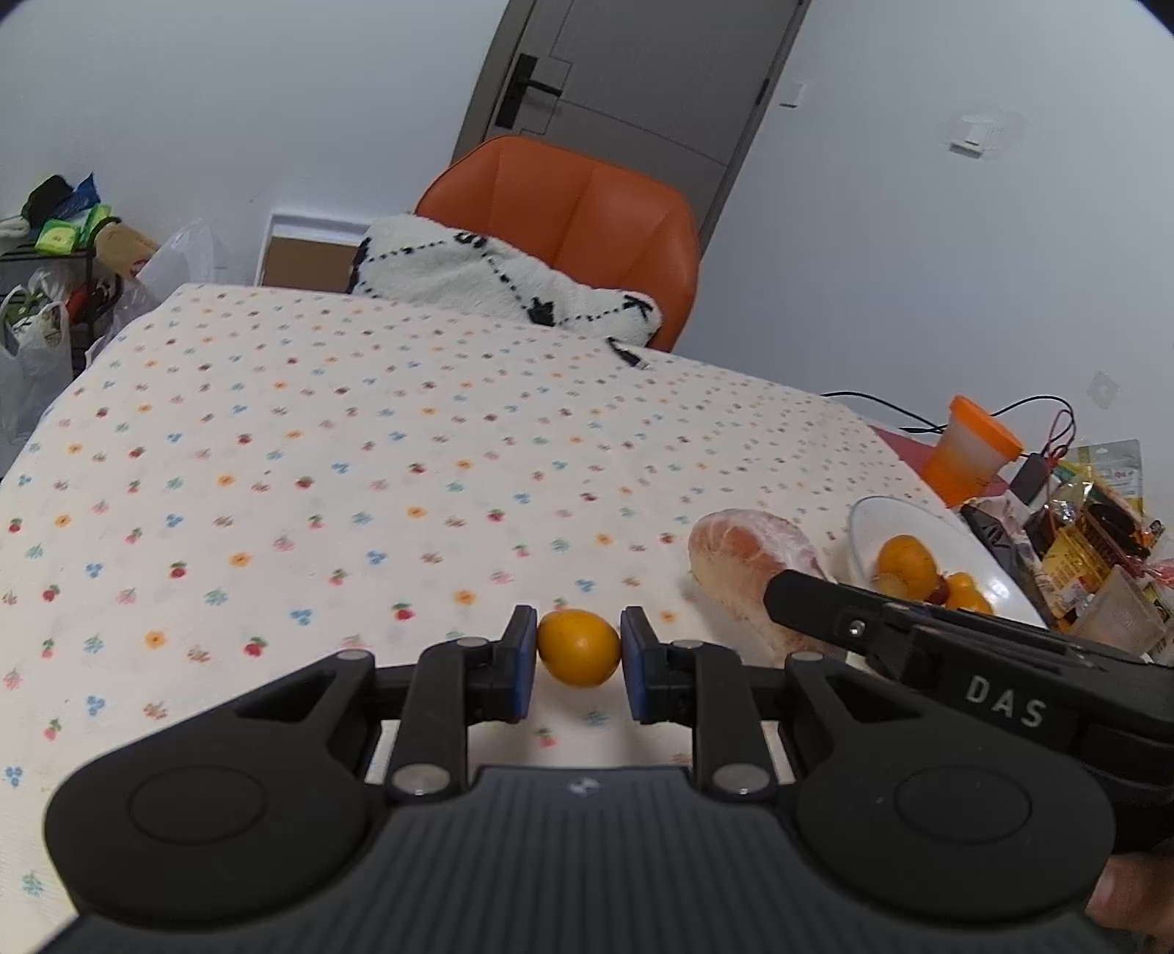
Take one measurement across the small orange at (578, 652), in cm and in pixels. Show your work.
Real size ≈ 2.1 cm
Edge pixels: (578, 610), (578, 687)
Apparent size = 687 − 610 = 77 px
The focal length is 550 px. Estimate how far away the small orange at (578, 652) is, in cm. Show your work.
Depth = focal length × real size ÷ apparent size = 550 × 2.1 ÷ 77 = 15.0 cm
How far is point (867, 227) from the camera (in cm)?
109.0
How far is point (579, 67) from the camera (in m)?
1.22
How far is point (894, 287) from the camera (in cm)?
103.3
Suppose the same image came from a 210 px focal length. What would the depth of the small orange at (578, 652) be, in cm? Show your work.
Depth = focal length × real size ÷ apparent size = 210 × 2.1 ÷ 77 = 5.7 cm
